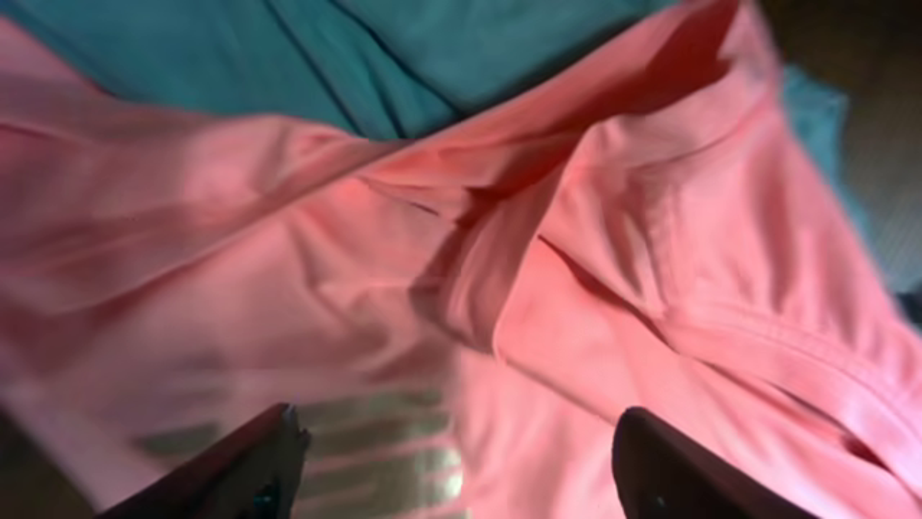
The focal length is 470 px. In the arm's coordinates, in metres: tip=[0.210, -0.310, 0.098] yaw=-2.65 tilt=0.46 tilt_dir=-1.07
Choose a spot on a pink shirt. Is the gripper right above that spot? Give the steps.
Pink shirt: at (571, 261)
Going straight down, the gripper lands at: (457, 370)
Error right in the picture ≈ 0.035 m
Error up in the picture ≈ 0.035 m
Picture right, in the arm's axes = (cos(yaw), sin(yaw)) = (cos(-2.65), sin(-2.65)) = (-0.882, -0.472)
Picture up, in the arm's axes = (-sin(yaw), cos(yaw)) = (0.472, -0.882)
Move = error right × picture right + error up × picture up = 0.035 × (-0.882, -0.472) + 0.035 × (0.472, -0.882) = (-0.014, -0.047) m
New position = tip + move = (0.210, -0.310) + (-0.014, -0.047) = (0.196, -0.357) m
Length of the move = √((-0.014)² + (-0.047)²) = 0.049 m
Lined up (within 0.02 m)? 0.049 ≥ 0.02, so no
